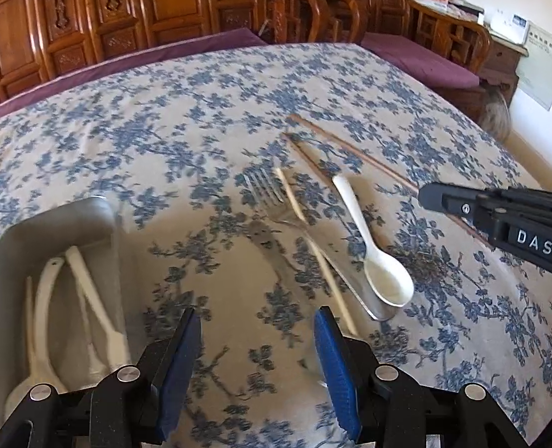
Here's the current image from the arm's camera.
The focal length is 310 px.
<question>How far into the scene is the surface at (276, 98), counting from the camera?</question>
<answer>That's 437 mm.</answer>
<question>how far between the surface at (395, 179) and the surface at (321, 34)</question>
<answer>Just about 619 mm.</answer>
<question>How far does the camera sit from the surface at (288, 16)?</question>
<answer>About 829 mm from the camera.</answer>
<question>What's the straight distance from the surface at (288, 16) over to the surface at (276, 98)?</question>
<answer>624 mm or so.</answer>
<question>depth of the surface at (424, 227)</question>
<answer>Looks like 279 mm.</answer>
<question>Which of the surface at (395, 179) or the surface at (233, 254) is the shorter distance from the camera?</question>
<answer>The closer one is the surface at (233, 254).</answer>
